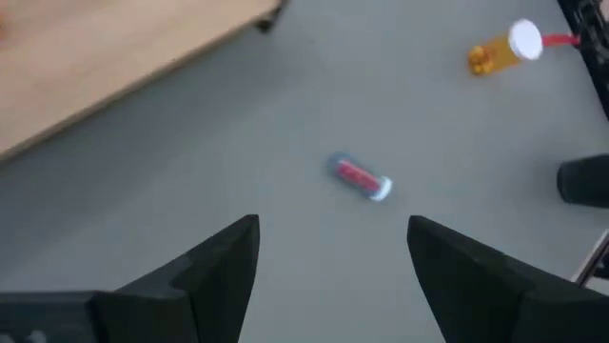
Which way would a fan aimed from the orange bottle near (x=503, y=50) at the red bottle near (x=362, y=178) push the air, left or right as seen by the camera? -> left
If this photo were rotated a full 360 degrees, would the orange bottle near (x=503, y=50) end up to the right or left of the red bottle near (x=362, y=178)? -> right
